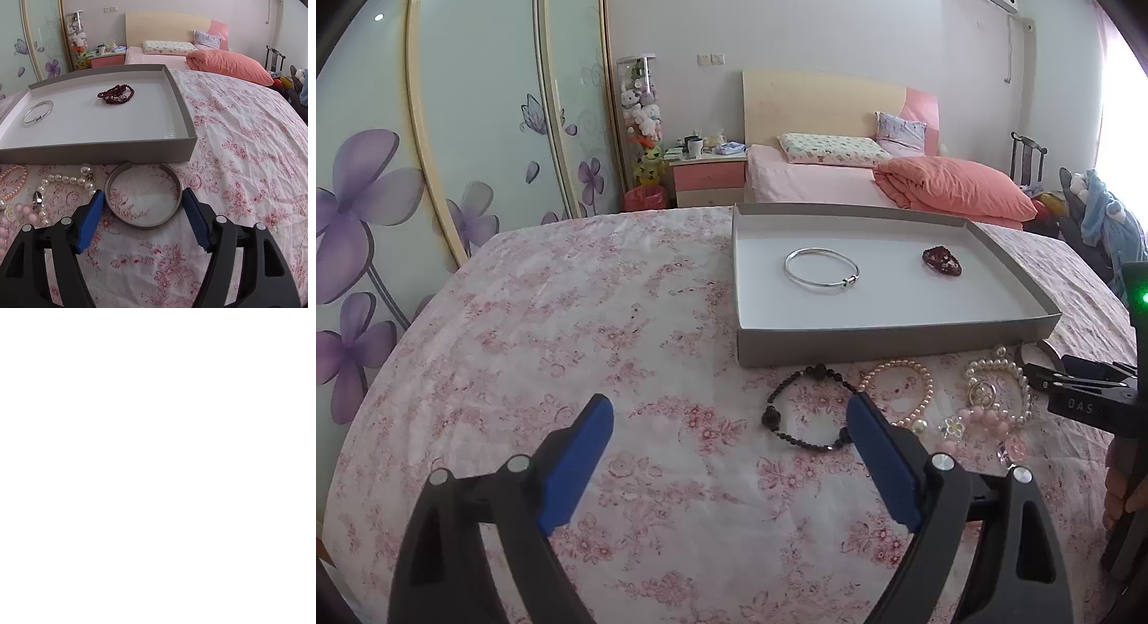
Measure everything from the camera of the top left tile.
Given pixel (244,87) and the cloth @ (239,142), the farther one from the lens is pixel (244,87).
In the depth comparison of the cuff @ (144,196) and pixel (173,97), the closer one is the cuff @ (144,196).
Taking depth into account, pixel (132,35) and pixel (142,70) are 187.8 cm apart.
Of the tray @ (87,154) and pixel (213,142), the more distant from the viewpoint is pixel (213,142).
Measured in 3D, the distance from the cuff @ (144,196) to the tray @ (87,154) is 6.4 cm.
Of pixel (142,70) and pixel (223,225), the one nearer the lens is pixel (223,225).
